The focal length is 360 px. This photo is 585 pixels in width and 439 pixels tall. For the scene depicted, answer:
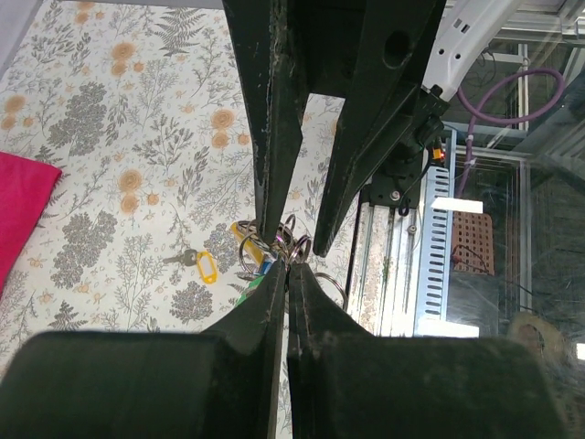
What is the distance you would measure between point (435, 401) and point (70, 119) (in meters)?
0.751

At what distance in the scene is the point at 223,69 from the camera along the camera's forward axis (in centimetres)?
62.9

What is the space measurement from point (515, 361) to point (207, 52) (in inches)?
28.27

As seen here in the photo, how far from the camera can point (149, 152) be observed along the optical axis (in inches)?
23.11

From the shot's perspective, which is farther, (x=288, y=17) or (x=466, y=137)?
(x=466, y=137)

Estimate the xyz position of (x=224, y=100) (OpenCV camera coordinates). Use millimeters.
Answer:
(-121, -213, 607)

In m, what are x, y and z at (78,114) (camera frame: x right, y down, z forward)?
(-0.386, -0.195, 0.627)

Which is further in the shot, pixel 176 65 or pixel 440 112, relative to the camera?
pixel 176 65

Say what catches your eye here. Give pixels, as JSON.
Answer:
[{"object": "keyring", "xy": [304, 245]}]

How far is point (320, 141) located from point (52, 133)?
47.1cm

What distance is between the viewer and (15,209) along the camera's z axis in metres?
0.552

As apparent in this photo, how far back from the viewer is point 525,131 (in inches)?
35.48

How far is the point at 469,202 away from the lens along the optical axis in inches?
20.11

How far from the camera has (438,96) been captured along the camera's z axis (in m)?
0.400

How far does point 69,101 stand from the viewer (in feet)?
2.095

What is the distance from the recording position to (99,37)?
68.5cm

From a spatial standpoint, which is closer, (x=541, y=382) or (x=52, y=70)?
(x=541, y=382)

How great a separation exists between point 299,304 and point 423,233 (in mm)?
444
